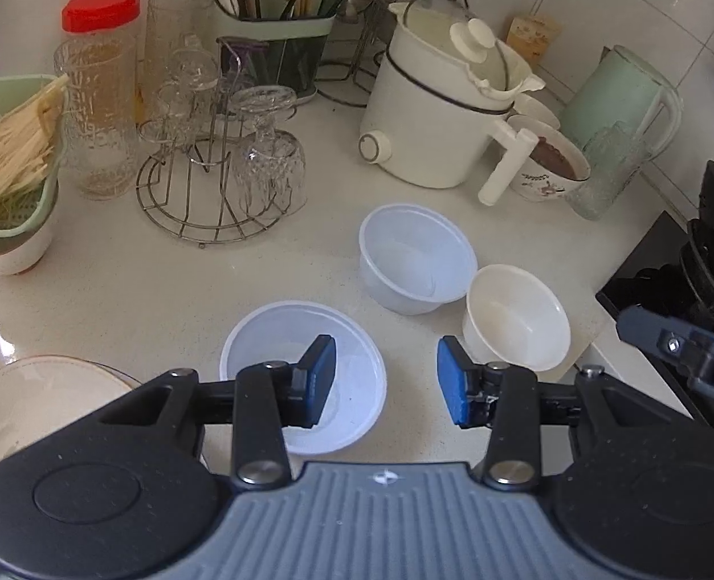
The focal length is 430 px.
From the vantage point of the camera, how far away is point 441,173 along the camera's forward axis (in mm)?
503

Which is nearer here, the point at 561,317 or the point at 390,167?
the point at 561,317

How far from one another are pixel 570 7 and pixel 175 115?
37.11 inches

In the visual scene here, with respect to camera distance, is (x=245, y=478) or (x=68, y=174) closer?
(x=245, y=478)

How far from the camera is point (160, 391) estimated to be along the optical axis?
0.290 ft

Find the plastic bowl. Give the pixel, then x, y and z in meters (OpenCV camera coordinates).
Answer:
[351, 344], at (-0.004, 0.043, 0.332)

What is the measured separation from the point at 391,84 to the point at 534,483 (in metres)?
0.468

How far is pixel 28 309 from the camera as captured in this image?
288 mm

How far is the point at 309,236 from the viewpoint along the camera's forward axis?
42.8cm

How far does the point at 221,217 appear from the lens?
39.9 cm

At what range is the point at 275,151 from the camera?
35.3 cm

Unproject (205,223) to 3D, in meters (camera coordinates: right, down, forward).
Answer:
(-0.148, -0.063, 0.398)

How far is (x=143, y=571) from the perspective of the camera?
0.041 meters

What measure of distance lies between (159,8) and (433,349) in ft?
1.507

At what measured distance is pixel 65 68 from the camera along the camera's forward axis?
29.8cm

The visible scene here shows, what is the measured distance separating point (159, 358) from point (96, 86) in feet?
0.845

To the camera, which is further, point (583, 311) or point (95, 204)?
point (583, 311)

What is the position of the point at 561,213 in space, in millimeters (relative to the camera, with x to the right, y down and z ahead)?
(310, -113, 593)
